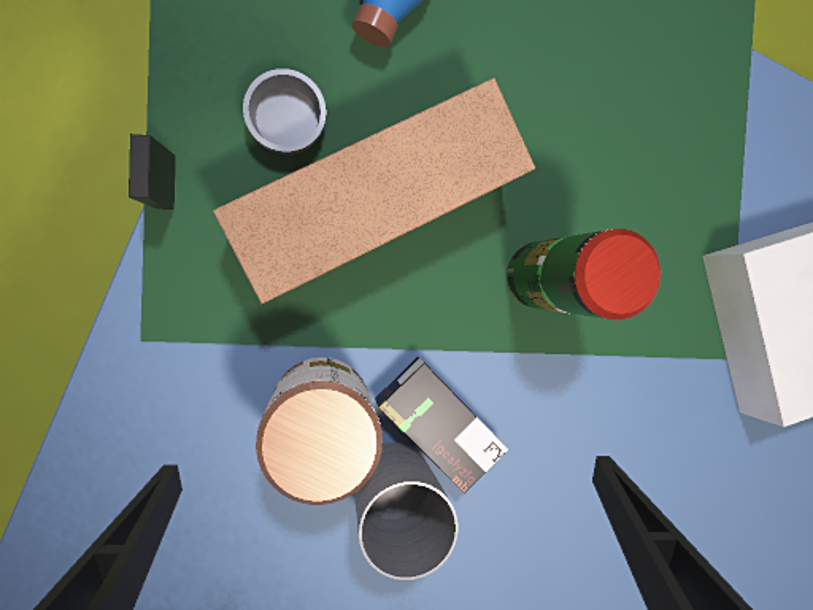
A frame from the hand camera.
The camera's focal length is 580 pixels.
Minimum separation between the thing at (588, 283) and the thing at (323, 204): 4.9 centimeters
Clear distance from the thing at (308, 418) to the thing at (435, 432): 0.4 centimeters
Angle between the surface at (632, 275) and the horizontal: 0°
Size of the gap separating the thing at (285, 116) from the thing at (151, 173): 5.6 centimeters
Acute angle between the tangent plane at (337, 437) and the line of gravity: 90°
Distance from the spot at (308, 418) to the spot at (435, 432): 12.3 centimeters
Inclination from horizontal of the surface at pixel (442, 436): 0°
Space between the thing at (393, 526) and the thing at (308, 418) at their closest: 1.4 centimeters
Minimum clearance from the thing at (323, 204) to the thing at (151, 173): 4.2 centimeters
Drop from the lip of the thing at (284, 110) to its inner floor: 2.2 centimeters
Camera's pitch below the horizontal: 82°
